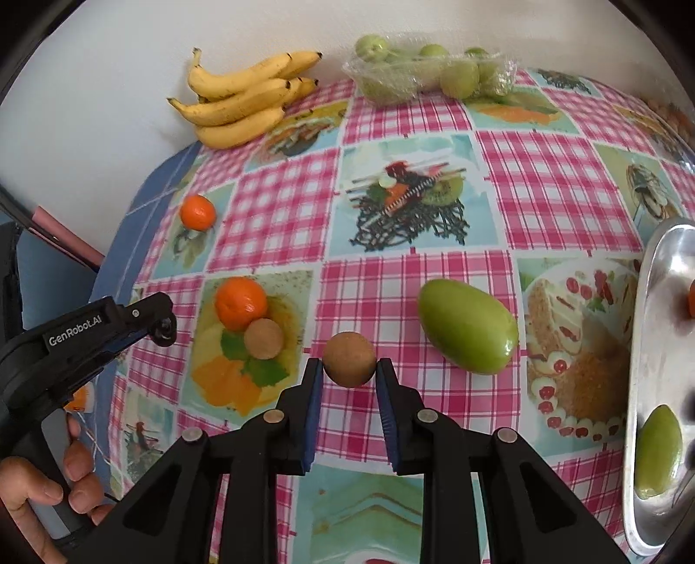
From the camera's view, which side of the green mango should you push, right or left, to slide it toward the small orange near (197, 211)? Right
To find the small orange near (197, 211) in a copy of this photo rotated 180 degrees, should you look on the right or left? Right
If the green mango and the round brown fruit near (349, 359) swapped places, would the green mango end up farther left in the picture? Yes
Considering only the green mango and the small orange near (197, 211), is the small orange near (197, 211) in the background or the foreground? The background
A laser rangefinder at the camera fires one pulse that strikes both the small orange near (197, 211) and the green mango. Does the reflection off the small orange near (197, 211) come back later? Yes
